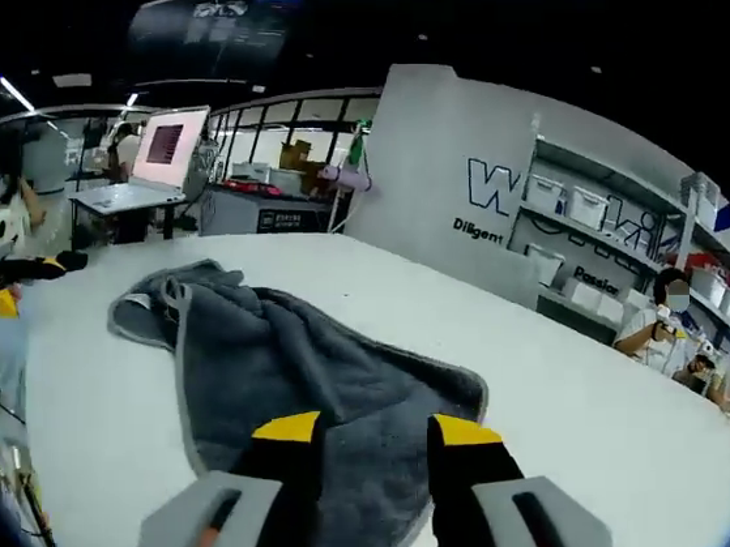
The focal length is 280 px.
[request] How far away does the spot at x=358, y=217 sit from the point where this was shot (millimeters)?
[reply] 2928
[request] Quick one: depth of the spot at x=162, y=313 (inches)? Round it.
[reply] 12
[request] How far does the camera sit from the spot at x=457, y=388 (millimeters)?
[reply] 315
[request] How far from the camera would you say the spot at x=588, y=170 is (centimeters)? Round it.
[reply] 157
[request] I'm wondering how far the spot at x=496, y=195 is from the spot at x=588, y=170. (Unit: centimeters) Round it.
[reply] 91
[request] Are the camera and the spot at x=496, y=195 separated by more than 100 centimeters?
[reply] yes
